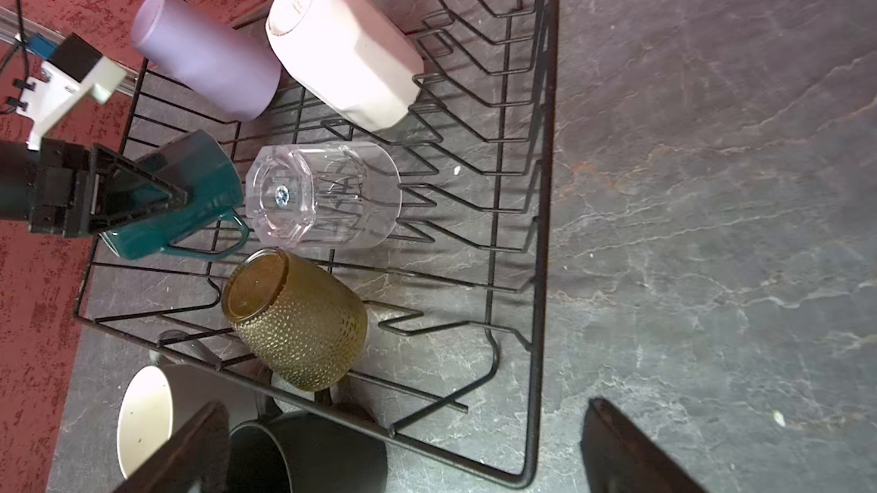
Compute the up-down displacement of the black cup @ 312,474 from the gripper's pointing axis in the gripper frame.

Down: 17.0 cm.

How much does the wrist need to advance for the fingertips to be even with the dark teal cup @ 198,195?

About 26.7 cm.

How far does the hand have to reach forward to get level with the grey cup @ 145,411?

About 17.5 cm.

In which lateral direction, left or right, does the lavender cup @ 205,56 sit relative to the gripper?

Left.

How far ahead, along the approach direction, is the black cup @ 312,474 from the gripper fingers?

About 9.0 cm.

